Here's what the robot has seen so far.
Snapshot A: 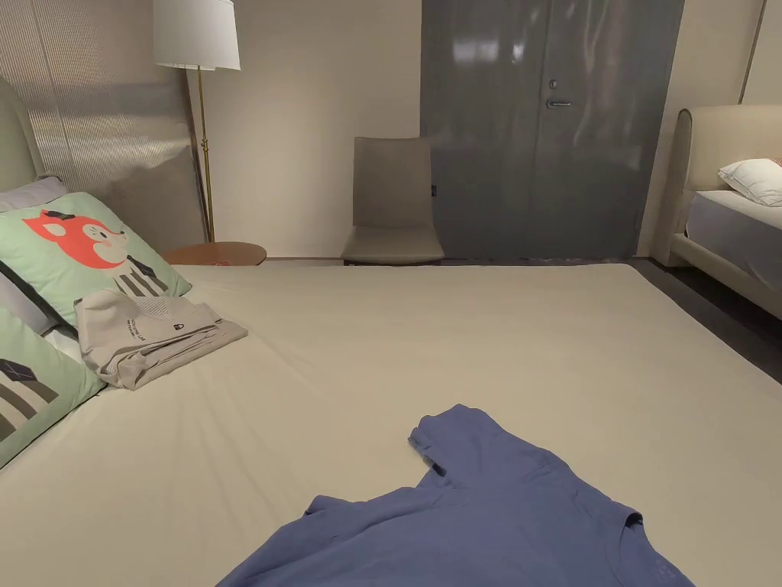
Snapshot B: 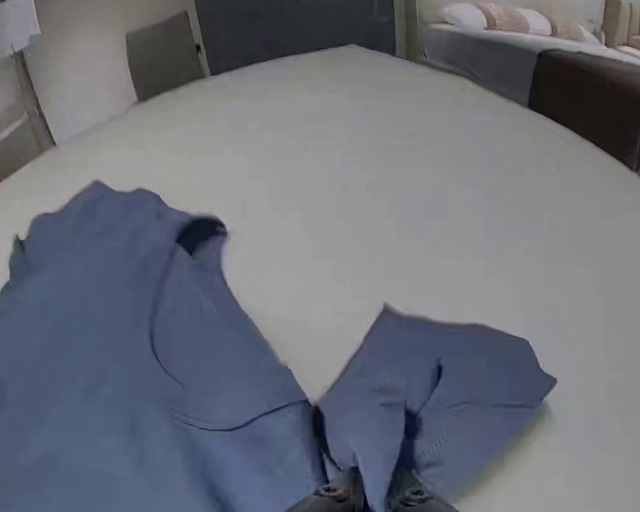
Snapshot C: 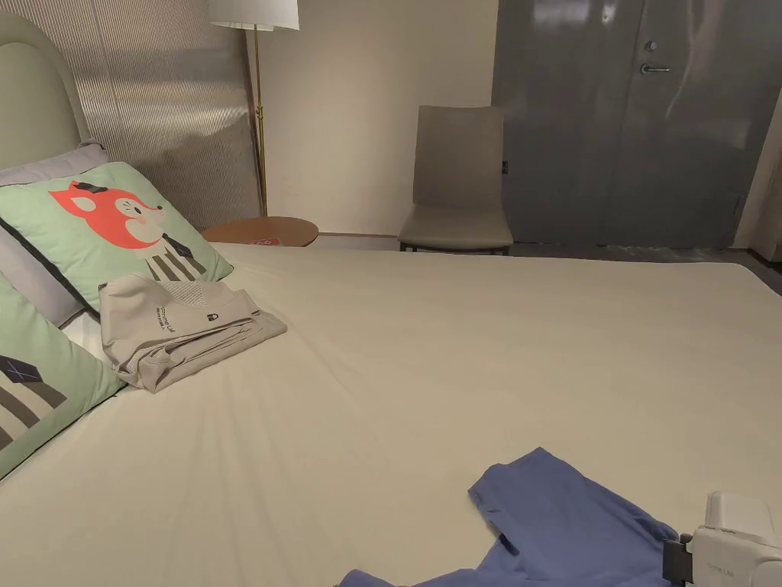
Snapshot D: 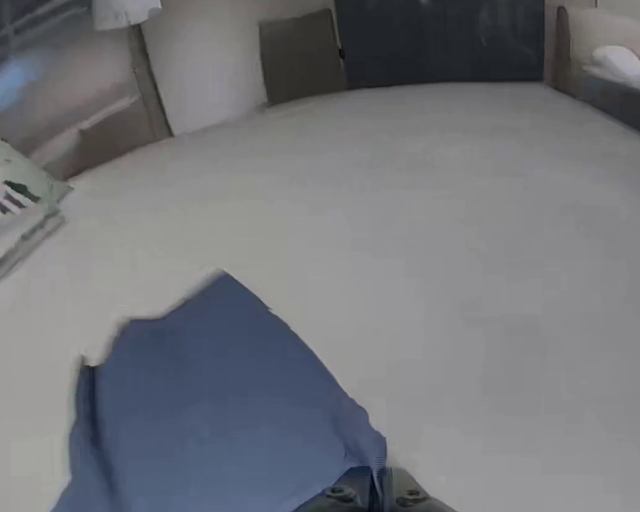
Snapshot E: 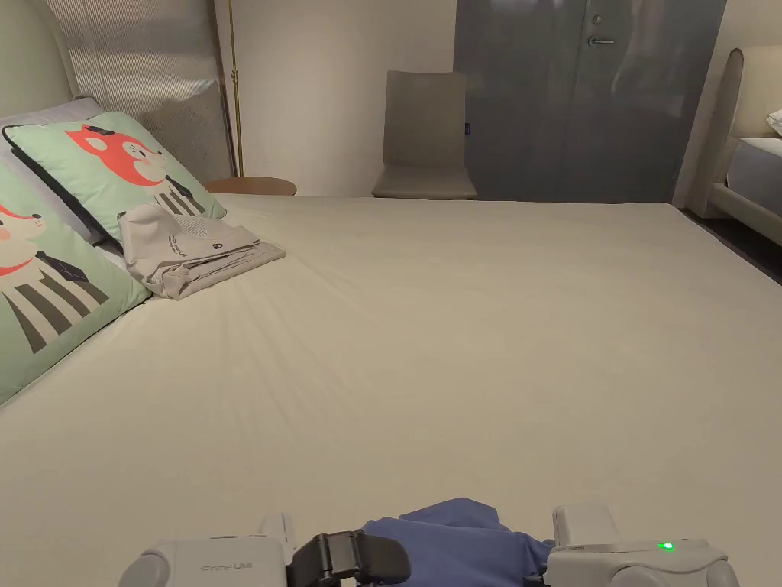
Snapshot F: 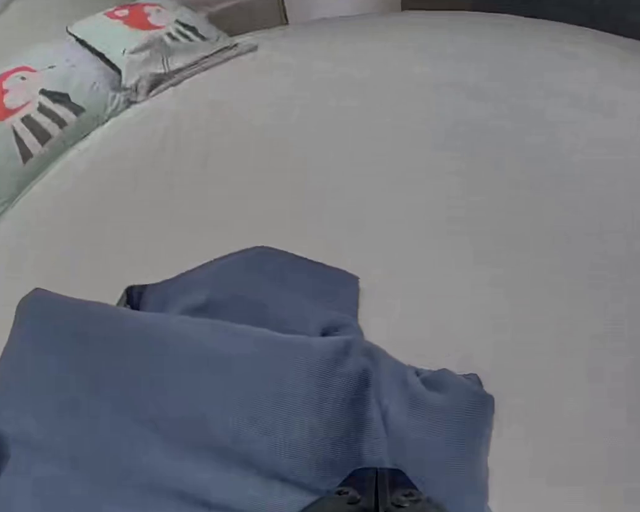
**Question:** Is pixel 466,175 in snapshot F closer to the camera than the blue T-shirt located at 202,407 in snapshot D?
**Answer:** no

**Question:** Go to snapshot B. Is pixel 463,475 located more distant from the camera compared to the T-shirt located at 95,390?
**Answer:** no

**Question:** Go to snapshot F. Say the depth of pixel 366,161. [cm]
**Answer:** 25.4cm

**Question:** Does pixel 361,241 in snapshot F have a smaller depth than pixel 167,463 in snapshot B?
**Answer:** no

